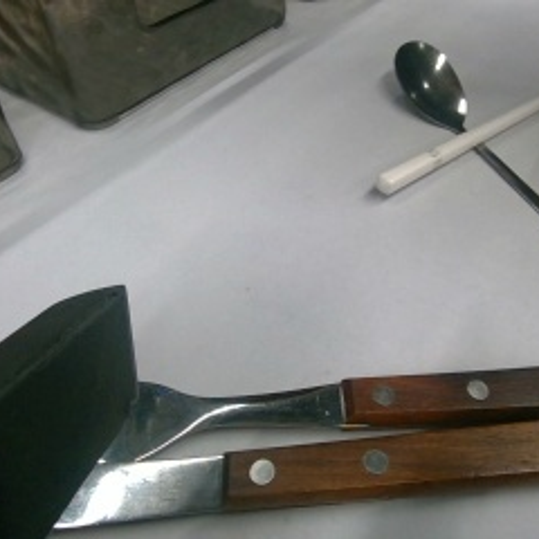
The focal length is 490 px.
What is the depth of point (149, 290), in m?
0.16
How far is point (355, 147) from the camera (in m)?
0.22
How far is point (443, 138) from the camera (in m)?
0.23
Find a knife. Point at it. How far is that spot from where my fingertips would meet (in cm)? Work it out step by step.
Where the fingertips would meet: pixel (367, 301), depth ~ 11.4 cm
Knife: pixel (432, 461), depth ~ 12.0 cm
Ahead = object depth - fingertip depth = 12.0 - 11.4 = 0.6 cm
Right of the fingertips ~ 1.7 cm
Down from the fingertips ~ 4.0 cm
Total distance = sqrt(ahead**2 + right**2 + down**2) = sqrt(0.6**2 + 1.7**2 + 4.0**2) = 4.4 cm
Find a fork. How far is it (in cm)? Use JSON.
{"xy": [450, 398], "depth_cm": 13.2}
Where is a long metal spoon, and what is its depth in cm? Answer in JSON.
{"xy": [425, 72], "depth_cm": 23.5}
